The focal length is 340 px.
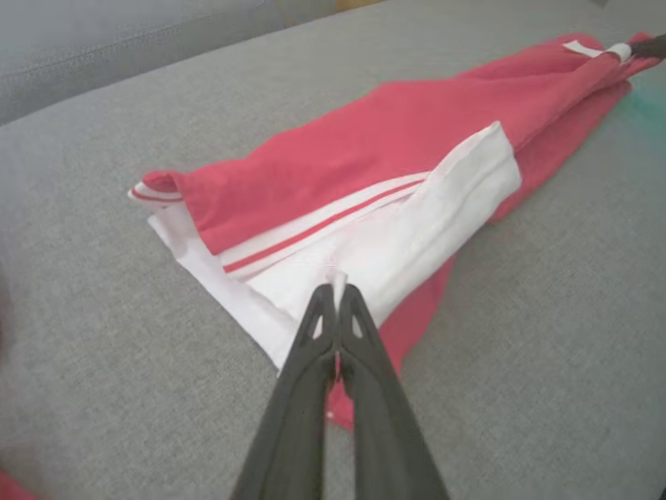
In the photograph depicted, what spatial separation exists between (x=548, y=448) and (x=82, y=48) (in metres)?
0.568

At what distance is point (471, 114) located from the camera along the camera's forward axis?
225mm

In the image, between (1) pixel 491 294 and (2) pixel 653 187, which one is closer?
(1) pixel 491 294

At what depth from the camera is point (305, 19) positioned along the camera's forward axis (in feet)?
1.781

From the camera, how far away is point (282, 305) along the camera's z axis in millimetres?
149

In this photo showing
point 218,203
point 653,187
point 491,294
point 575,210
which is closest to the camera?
point 218,203

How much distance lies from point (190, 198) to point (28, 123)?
0.213 metres

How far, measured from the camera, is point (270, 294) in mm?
156

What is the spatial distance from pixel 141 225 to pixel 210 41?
382 millimetres

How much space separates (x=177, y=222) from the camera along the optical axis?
18.6cm

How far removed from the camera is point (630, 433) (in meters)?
0.173

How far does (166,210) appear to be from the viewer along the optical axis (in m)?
0.184

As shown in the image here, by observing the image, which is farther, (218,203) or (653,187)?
(653,187)

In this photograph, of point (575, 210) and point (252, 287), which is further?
point (575, 210)

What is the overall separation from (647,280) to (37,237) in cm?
38.6

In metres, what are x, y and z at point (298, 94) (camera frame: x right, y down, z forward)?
(-0.028, -0.126, 0.281)

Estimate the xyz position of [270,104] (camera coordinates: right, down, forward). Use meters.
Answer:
(-0.049, -0.114, 0.272)

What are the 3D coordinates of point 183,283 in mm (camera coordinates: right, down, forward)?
(-79, 18, 180)

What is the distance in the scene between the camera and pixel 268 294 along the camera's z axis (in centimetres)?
15.7

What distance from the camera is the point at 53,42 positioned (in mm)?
382

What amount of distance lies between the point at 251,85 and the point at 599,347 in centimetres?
31.3

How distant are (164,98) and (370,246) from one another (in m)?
0.248

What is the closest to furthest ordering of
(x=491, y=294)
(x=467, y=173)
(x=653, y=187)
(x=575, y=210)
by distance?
(x=467, y=173)
(x=491, y=294)
(x=575, y=210)
(x=653, y=187)
